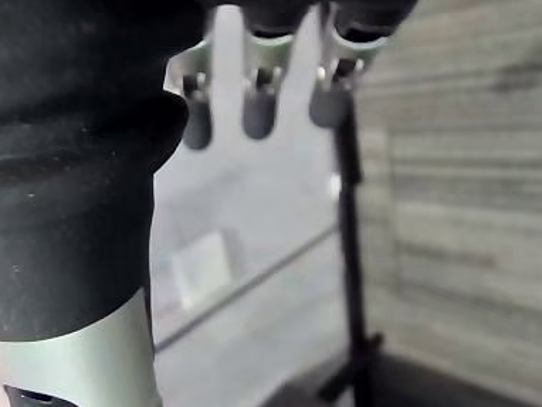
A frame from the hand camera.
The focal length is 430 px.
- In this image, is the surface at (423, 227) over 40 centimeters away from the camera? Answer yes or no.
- yes
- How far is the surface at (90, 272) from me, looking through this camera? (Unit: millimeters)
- 59 millimeters
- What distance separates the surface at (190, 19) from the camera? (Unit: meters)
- 0.060 meters
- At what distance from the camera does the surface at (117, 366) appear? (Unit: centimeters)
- 7.0 centimeters
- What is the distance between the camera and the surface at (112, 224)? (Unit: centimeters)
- 5.9 centimeters
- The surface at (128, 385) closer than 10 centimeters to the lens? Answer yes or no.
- yes
